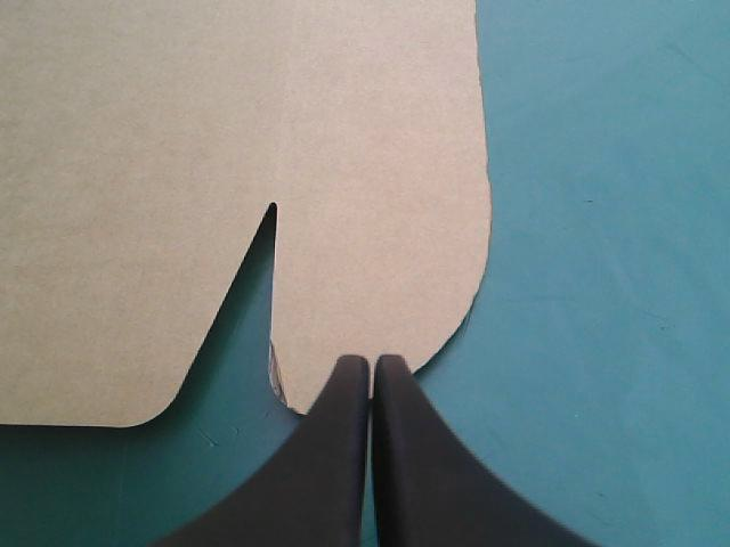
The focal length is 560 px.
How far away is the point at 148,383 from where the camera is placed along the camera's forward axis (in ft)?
0.751

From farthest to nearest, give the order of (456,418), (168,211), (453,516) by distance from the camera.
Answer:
(168,211), (456,418), (453,516)

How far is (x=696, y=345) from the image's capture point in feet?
0.757

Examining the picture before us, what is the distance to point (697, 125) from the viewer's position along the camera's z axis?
10.89 inches

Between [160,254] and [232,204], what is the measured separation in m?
0.039

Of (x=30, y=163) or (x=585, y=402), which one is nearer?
(x=585, y=402)

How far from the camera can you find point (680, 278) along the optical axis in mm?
243

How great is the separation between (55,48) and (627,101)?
30.4 cm

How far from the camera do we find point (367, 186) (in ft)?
0.878

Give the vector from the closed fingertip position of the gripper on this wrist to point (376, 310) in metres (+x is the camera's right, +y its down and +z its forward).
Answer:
(0.004, -0.005, 0.118)

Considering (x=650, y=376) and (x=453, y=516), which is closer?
(x=453, y=516)

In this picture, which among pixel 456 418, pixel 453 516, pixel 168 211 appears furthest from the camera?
pixel 168 211

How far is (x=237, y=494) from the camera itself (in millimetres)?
70

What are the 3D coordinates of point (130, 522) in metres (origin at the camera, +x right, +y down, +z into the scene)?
(-0.086, 0.102, 0.210)

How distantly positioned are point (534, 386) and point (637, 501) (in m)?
0.052

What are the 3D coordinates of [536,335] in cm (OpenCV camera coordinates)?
(7.2, 3.7, 23.4)

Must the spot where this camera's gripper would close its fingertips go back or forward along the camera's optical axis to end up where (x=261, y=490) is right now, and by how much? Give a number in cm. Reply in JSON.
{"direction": "back", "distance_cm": 5.2}

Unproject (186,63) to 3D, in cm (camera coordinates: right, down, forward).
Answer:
(-9.5, -9.9, 30.4)

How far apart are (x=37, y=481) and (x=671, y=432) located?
243mm

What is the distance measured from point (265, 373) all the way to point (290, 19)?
0.643 ft

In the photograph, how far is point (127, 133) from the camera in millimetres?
285

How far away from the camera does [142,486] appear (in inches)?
8.49

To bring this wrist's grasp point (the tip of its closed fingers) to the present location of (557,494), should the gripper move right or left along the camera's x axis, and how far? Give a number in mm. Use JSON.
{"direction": "right", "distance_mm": 70}

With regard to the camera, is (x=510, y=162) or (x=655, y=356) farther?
(x=510, y=162)

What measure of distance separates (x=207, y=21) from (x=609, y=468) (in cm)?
29.4

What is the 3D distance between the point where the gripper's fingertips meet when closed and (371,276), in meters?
0.126

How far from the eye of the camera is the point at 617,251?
250 mm
